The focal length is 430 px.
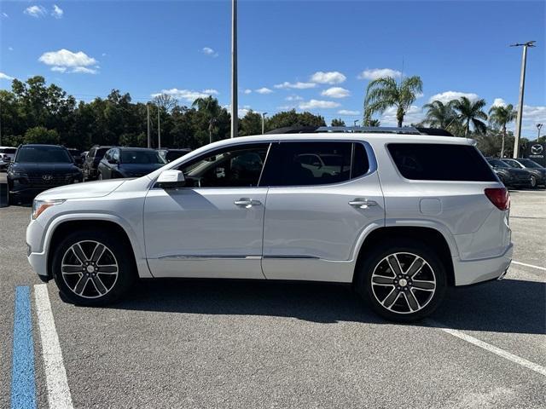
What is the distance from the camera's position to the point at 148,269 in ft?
14.3

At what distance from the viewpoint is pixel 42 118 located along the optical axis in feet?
177

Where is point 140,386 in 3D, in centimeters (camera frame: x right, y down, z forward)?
(-92, 127, 299)

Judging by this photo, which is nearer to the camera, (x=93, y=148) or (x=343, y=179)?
(x=343, y=179)

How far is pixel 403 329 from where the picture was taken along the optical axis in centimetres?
407

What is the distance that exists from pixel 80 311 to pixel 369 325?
9.45 feet

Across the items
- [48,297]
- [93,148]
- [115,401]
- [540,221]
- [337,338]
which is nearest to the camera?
[115,401]

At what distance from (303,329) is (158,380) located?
145cm

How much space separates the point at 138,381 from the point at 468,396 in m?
2.30

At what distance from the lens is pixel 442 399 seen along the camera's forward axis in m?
2.91

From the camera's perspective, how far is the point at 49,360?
10.9 feet

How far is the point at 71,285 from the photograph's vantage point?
4.44 meters

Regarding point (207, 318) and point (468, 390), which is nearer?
point (468, 390)

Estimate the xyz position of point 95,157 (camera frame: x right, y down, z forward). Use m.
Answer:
(-7.75, -2.07, 18.80)

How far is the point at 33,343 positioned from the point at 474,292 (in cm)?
475

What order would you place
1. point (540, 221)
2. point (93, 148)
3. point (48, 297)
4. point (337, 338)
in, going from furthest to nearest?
point (93, 148)
point (540, 221)
point (48, 297)
point (337, 338)

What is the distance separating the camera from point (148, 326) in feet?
13.1

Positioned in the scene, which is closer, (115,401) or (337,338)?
(115,401)

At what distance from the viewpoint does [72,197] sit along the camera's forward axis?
440cm

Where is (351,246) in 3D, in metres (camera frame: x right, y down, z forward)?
(0.75, 0.40, 4.10)

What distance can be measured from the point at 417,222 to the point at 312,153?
121cm

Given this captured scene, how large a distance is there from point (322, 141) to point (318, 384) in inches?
91.2

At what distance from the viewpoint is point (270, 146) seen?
4375 mm
